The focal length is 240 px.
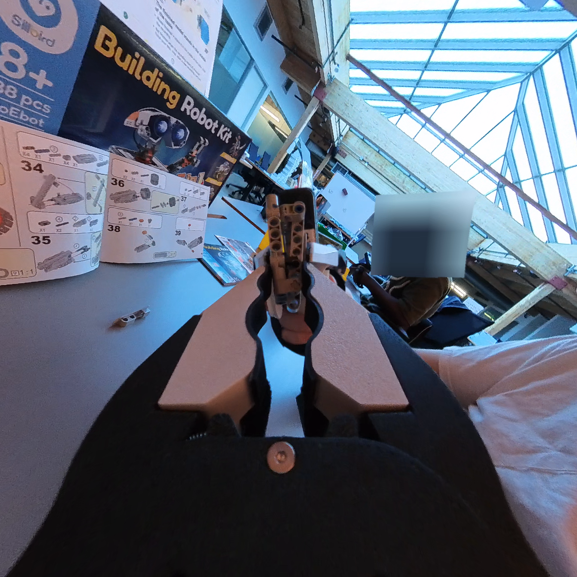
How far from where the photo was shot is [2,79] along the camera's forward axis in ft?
0.569

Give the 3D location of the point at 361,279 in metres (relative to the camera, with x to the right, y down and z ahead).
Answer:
(0.370, -0.046, 1.217)

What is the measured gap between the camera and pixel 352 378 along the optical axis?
0.230 ft

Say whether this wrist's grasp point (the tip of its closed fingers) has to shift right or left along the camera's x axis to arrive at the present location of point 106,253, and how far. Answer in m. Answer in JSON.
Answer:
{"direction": "left", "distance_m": 0.220}

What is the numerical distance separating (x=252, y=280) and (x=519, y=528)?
0.345 feet

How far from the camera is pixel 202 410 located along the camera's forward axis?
2.49 inches

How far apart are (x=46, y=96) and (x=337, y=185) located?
4.158 metres

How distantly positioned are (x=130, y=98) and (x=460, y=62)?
7282mm

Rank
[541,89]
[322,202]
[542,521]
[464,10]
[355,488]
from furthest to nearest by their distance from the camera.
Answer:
[541,89] > [464,10] > [322,202] > [542,521] > [355,488]

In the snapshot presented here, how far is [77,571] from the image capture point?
0.123ft

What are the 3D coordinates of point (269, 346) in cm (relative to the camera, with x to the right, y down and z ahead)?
(-3.0, 9.1, 38.0)

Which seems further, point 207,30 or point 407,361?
point 207,30

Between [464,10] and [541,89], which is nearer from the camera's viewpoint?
[464,10]

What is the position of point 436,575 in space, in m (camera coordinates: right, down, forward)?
(0.022, 0.044, 0.037)

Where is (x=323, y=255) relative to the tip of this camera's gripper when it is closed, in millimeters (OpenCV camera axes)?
(24, -8, 13)

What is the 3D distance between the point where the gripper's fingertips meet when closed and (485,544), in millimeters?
131

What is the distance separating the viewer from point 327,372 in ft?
0.236

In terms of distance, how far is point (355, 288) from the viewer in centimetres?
126.3

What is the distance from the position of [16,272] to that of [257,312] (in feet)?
0.787

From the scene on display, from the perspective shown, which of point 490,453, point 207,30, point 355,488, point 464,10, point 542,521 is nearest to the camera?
point 355,488

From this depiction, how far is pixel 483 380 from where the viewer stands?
0.368 meters

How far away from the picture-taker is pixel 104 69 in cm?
21.0

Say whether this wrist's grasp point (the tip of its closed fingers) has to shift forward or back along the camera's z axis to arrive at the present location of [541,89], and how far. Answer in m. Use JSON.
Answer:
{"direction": "forward", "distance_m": 4.306}

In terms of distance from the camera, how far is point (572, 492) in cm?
21.6

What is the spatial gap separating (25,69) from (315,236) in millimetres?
278

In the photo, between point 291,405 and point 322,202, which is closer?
point 291,405

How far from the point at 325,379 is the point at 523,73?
7.363 meters
